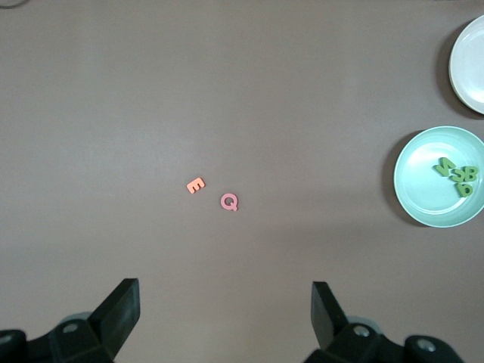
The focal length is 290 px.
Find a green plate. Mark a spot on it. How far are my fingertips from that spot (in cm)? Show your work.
Where the fingertips would meet: at (225, 295), depth ≈ 16.4 cm
Green plate: at (423, 182), depth ≈ 58.7 cm
Ahead = object depth − fingertip depth = 58.7 − 16.4 = 42.3 cm
Right of the fingertips ≈ 37.2 cm
Down from the fingertips ≈ -6.6 cm
Straight-line distance = √(ahead² + right² + down²) = √(42.3² + 37.2² + (-6.6)²) = 56.7 cm
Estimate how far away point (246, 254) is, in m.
0.597
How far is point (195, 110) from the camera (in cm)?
58.3
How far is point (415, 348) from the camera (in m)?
0.095
